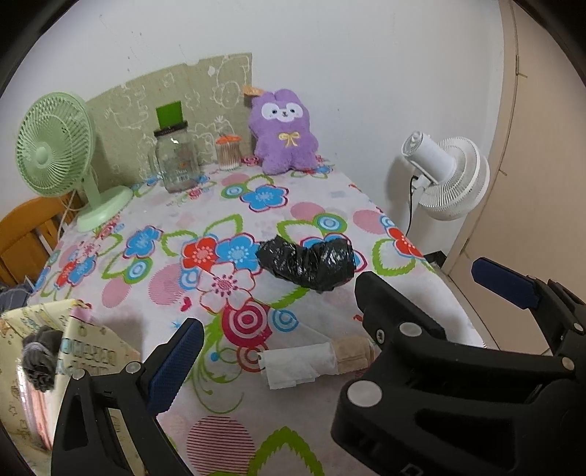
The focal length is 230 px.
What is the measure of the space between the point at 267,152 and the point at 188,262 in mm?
283

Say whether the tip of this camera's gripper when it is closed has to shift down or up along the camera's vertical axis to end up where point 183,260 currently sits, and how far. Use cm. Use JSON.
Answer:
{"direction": "up", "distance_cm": 2.8}

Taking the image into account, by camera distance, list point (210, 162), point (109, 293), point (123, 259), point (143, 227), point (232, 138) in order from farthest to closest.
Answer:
point (210, 162) > point (232, 138) > point (143, 227) > point (123, 259) > point (109, 293)

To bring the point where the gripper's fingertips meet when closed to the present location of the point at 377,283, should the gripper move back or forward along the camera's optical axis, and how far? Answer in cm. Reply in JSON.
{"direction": "back", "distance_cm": 4.2}

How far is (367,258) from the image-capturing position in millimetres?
270

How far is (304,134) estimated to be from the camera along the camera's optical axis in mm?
427

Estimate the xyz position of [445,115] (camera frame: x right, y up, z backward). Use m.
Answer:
(0.555, 0.521, -0.574)

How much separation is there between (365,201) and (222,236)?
0.799 feet

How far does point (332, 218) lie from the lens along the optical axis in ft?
1.092

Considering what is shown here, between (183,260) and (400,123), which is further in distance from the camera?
(400,123)

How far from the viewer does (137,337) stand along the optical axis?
7.35 inches

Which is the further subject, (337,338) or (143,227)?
(143,227)

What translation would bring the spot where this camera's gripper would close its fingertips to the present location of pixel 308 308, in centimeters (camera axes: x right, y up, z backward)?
(1.4, -1.8, -8.9)

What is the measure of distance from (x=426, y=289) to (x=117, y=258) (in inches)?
17.24

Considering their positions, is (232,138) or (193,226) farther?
(232,138)

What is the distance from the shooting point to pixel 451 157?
0.498 m

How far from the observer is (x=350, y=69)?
435 millimetres

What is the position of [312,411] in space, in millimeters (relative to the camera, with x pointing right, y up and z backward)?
(13, -123, -148)

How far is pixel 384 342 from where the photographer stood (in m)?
0.067

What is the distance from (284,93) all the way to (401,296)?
0.538 meters

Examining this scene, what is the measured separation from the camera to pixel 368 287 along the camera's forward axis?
0.094 m

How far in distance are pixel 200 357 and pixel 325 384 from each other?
0.114 m

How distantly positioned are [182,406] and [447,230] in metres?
1.377

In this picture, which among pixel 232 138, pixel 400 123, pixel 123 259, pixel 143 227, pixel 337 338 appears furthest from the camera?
pixel 400 123

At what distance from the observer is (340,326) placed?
204mm

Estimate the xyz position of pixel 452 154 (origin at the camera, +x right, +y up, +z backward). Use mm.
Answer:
(476, 306, -507)

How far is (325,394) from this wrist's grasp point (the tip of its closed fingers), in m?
0.087
